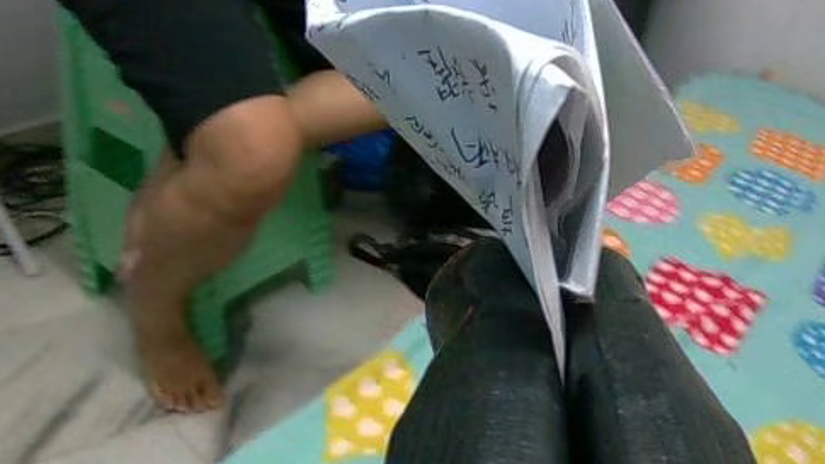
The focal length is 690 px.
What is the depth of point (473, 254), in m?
0.090
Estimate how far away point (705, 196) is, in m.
0.940
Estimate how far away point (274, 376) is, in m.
1.068
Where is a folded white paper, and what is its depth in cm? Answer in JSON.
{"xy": [470, 31], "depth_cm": 8.5}
